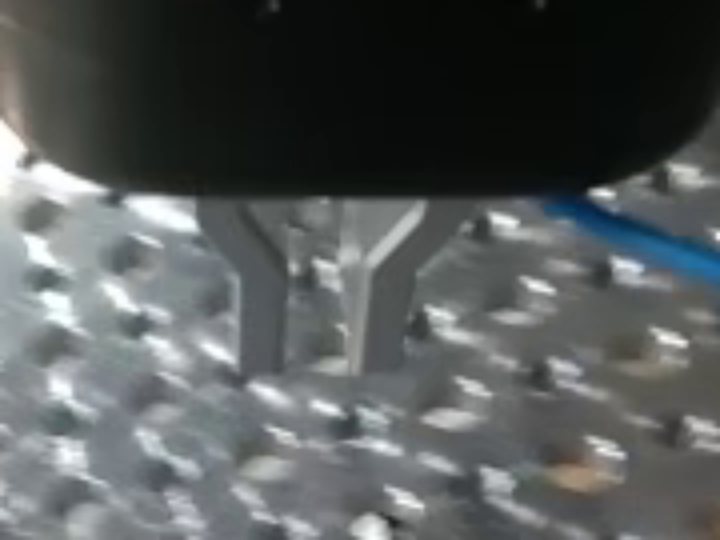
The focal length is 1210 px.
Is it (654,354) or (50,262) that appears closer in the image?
(654,354)

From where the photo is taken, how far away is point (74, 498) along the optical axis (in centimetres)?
17.7

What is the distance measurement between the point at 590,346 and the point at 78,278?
83 mm

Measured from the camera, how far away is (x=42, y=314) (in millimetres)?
197

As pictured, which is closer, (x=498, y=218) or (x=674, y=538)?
(x=674, y=538)

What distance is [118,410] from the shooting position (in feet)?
0.607

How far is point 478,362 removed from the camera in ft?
0.605

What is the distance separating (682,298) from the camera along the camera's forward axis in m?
0.187

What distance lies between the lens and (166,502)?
0.576 feet

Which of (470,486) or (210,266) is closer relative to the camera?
(470,486)

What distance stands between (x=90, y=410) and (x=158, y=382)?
11 millimetres

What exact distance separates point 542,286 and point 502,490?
3.5cm

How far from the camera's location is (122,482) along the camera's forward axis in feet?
0.584

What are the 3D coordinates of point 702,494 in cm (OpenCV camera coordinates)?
(4.6, 3.0, 17.0)

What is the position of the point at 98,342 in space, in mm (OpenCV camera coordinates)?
(-42, 12, 193)

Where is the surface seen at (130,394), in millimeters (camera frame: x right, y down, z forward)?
(-36, 19, 187)

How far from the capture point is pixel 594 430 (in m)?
0.176

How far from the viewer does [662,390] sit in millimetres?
179

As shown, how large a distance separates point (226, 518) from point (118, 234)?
5.7cm
